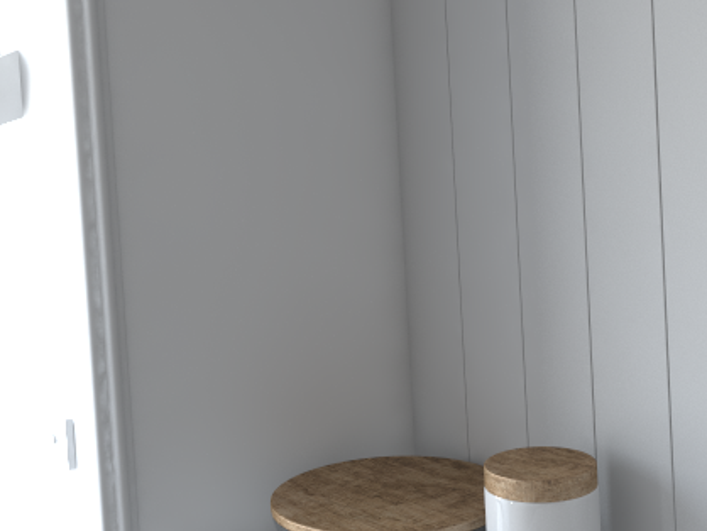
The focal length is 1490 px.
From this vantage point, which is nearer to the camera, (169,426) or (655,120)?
(655,120)

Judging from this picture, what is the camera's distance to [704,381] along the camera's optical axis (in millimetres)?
1953

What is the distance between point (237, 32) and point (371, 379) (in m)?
0.62

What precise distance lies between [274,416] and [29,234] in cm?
49

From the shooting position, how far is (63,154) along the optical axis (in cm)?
223

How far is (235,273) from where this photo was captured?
7.67 feet

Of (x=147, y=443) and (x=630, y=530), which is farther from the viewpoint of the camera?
(x=147, y=443)

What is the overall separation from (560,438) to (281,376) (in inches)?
18.2

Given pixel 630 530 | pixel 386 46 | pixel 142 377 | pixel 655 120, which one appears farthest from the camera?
pixel 386 46

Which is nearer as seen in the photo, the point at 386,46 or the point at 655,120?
the point at 655,120

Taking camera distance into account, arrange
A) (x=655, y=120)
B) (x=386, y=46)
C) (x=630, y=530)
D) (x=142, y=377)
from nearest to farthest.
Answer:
(x=655, y=120), (x=630, y=530), (x=142, y=377), (x=386, y=46)

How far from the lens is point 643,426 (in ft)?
6.77

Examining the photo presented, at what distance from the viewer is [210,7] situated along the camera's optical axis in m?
2.26

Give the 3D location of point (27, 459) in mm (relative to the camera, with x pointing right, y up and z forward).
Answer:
(-541, -319, 2532)

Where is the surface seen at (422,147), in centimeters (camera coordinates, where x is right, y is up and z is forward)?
(11, 19, 242)

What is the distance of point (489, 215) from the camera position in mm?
2288

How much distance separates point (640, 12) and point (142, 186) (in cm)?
78

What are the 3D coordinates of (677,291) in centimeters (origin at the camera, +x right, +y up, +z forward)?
(42, -3, 197)

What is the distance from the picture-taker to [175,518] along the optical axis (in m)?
2.33

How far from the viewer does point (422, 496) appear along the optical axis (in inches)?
88.9

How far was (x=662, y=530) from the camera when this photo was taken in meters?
2.07

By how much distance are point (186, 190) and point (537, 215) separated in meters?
0.53

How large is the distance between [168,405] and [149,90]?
48 centimetres
